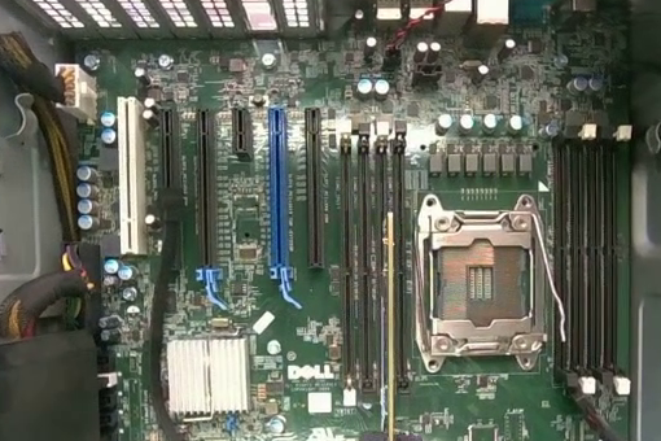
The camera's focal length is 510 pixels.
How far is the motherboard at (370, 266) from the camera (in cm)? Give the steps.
Actual size ≈ 30.4 cm
Edges: (104, 275), (627, 259)
Size in the image = √((627 - 104)² + (275 - 259)²) = 523 px
Depth = focal length · actual size / size in the image = 510 · 30.4 / 523 = 29.6 cm
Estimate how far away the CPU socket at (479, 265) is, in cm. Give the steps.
Actual size ≈ 8.4 cm
Edges: (479, 211), (481, 356)
Size in the image = √((481 - 479)² + (356 - 211)²) = 145 px
Depth = focal length · actual size / size in the image = 510 · 8.4 / 145 = 29.5 cm
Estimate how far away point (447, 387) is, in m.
0.302
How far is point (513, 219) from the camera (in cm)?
29.5
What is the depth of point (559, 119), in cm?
29.9
